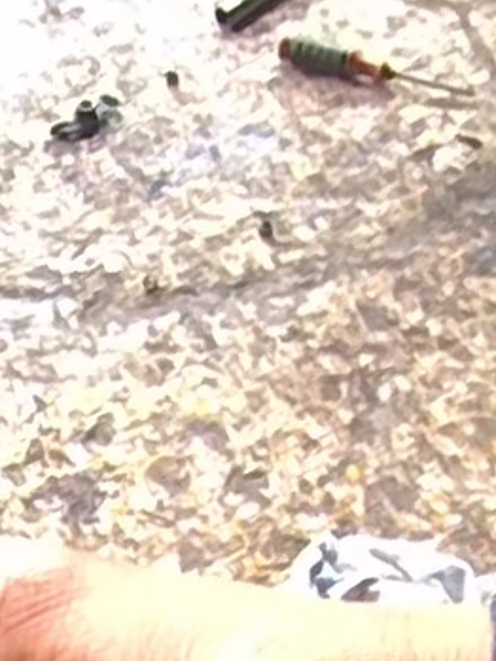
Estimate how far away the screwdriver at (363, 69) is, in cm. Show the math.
Opposite edges: (278, 48), (470, 95)
Real size parallel to the image plane ≈ 16.2 cm
Size in pixels = √((470 − 278)² + (95 − 48)²) = 198 px
Focal length ≈ 1180 px
Depth = focal length × real size / size in pixels = 1180 × 16.2 / 198 = 96.5 cm
